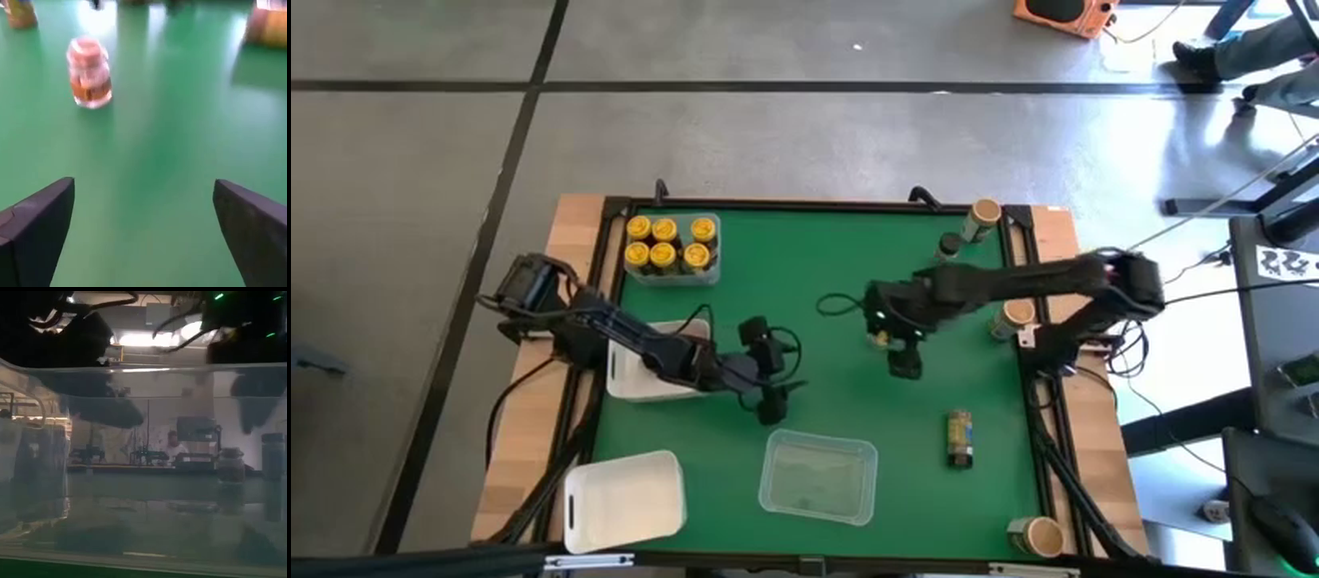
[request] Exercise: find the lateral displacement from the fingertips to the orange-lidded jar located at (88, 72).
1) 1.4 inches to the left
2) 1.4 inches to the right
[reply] 1) 1.4 inches to the left
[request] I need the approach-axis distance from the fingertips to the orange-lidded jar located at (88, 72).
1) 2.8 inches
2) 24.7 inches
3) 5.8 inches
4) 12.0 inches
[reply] 3) 5.8 inches
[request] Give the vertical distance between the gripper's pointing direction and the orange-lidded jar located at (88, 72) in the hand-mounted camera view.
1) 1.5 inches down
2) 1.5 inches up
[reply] 2) 1.5 inches up
